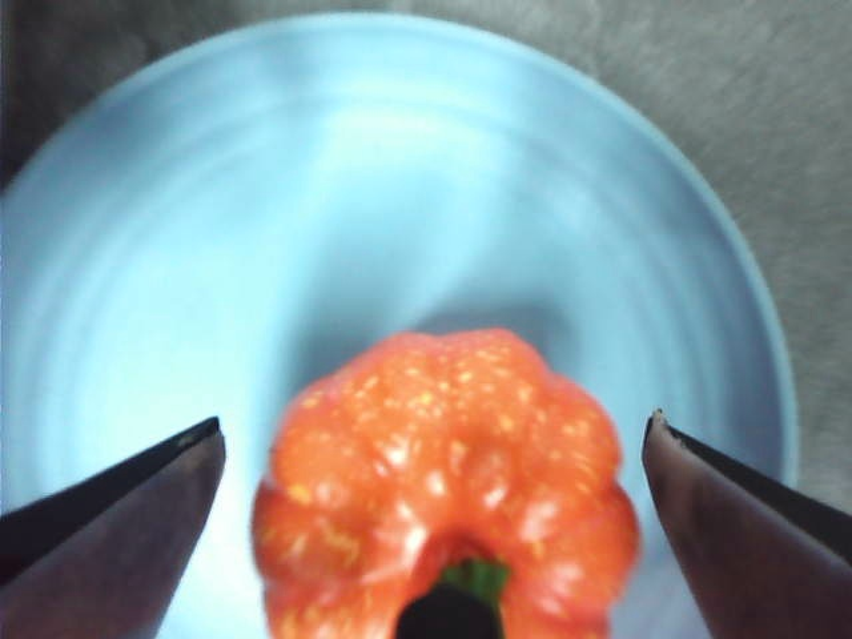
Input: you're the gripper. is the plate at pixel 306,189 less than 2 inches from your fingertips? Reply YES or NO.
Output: NO
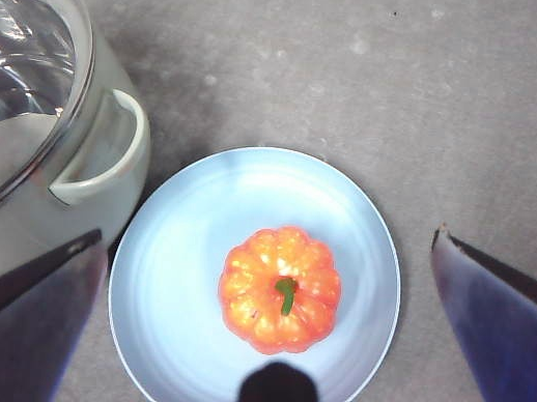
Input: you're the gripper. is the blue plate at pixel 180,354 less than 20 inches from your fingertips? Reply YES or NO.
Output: YES
